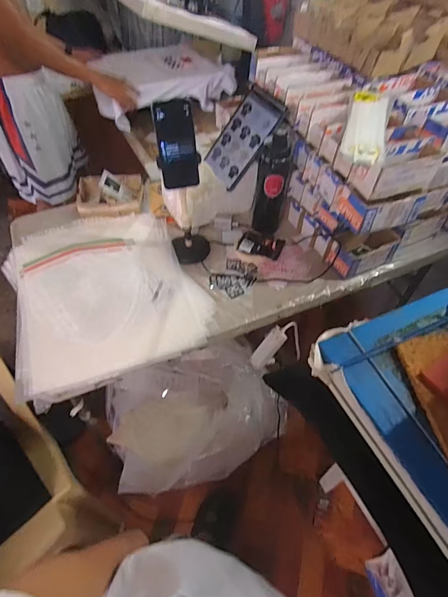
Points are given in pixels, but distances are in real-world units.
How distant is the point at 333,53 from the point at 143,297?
0.86 metres

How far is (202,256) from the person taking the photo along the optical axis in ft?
3.24

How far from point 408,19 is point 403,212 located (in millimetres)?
623

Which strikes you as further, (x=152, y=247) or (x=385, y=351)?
(x=152, y=247)

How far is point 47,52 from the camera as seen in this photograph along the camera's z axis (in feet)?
4.23

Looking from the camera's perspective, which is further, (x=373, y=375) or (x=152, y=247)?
(x=152, y=247)

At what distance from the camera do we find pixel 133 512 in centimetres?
129.5

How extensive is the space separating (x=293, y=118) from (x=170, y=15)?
780 millimetres

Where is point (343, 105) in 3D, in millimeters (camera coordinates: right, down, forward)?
(284, -458, 873)

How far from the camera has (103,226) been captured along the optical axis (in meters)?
1.07

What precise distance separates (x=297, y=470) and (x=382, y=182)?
1.07 metres

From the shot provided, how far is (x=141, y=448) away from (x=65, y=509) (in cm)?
23.8

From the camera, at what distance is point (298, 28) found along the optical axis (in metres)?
1.15

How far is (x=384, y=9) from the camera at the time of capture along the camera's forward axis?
3.446ft

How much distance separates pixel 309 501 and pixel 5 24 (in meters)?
1.88

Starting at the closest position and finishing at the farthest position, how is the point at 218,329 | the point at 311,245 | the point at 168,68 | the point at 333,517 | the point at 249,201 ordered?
the point at 218,329
the point at 311,245
the point at 249,201
the point at 333,517
the point at 168,68

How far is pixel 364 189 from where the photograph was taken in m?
0.76

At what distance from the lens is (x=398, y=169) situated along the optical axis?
718mm

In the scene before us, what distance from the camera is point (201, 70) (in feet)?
5.40

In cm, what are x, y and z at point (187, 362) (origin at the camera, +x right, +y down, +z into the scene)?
(-12.3, 21.4, 122.7)

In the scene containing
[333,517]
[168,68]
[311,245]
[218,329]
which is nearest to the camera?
[218,329]

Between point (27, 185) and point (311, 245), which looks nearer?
point (311, 245)

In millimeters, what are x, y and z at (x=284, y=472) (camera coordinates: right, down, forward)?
(227, 649, 1374)
